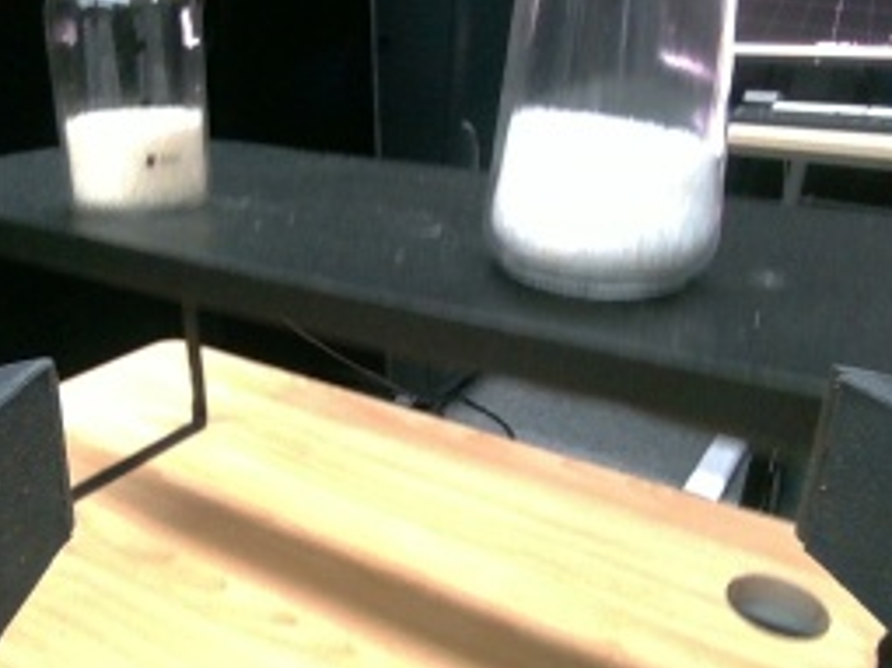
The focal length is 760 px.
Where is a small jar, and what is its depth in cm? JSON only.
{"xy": [127, 61], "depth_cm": 28.4}
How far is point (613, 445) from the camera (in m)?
1.730
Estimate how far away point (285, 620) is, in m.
0.307
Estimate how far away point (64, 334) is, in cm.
103.5
